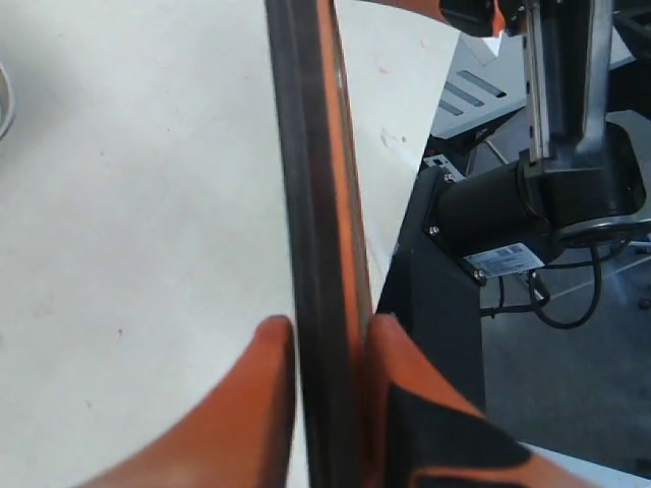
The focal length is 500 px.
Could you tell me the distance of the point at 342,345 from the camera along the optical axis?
0.316 feet

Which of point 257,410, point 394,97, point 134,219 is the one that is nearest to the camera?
point 257,410

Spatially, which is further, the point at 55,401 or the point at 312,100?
the point at 55,401

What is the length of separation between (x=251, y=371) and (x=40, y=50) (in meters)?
0.290

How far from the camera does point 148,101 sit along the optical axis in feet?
1.098

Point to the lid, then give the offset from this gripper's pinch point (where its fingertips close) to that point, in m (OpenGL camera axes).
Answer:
(311,204), offset (-0.004, 0.035, 0.023)

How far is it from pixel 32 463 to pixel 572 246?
37.9 cm

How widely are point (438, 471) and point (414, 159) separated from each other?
46.8 centimetres

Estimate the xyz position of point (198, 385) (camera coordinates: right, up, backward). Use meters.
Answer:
(-0.074, -0.097, -0.298)

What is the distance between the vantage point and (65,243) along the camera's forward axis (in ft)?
0.902

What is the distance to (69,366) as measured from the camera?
0.849 ft

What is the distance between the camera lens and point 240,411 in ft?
0.254

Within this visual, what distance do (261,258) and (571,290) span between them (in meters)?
2.515

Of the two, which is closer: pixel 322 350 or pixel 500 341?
pixel 322 350

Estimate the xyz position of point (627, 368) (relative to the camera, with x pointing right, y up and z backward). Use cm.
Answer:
(158.0, -76.7, -263.9)

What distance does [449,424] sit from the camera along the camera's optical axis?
0.073 m

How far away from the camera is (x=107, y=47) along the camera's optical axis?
1.077ft

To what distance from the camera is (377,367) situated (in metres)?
0.099
